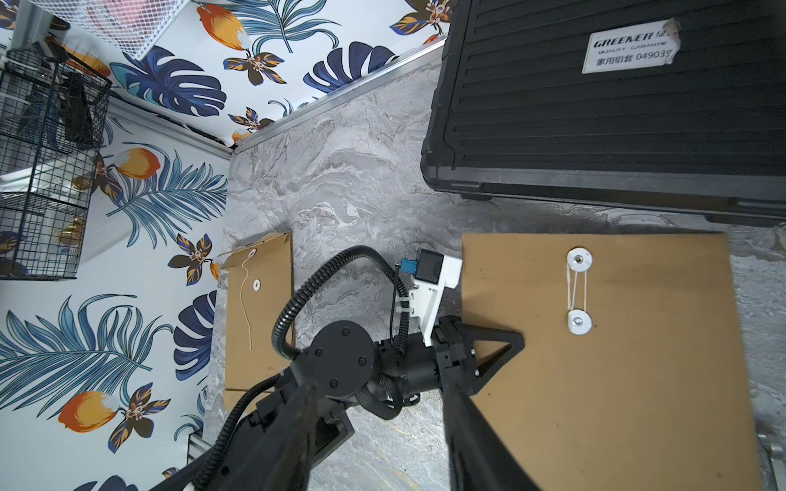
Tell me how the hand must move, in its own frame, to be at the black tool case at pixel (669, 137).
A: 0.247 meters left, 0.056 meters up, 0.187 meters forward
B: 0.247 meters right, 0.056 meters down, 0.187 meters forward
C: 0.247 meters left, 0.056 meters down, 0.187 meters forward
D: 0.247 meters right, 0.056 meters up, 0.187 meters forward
D
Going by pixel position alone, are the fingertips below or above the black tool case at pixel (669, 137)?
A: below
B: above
A
